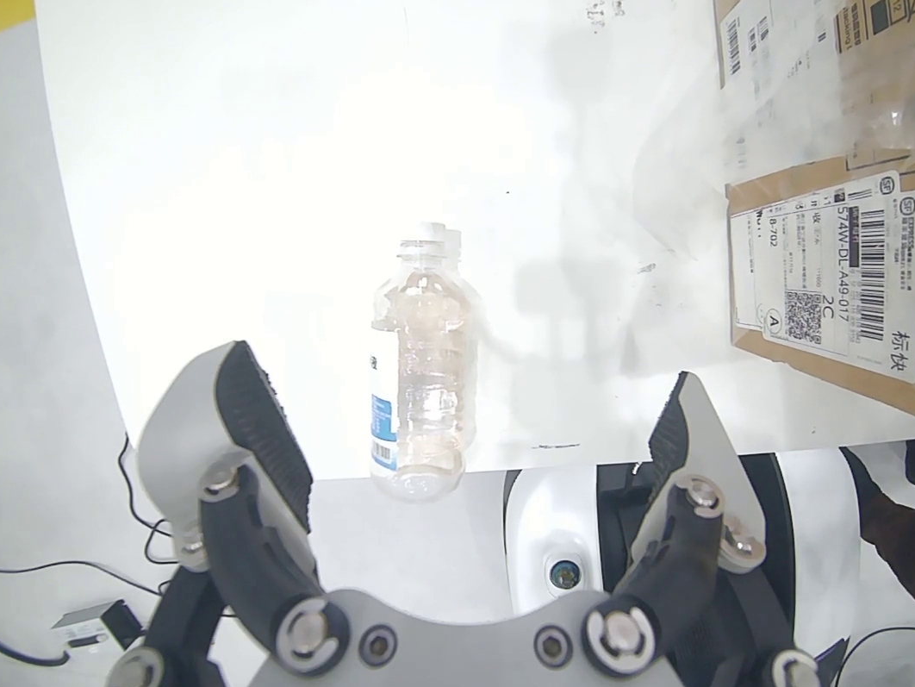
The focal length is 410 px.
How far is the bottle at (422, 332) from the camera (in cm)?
28.0
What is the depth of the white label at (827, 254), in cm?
20.1
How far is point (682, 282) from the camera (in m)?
0.288
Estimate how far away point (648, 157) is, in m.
0.273
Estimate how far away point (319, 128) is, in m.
0.283
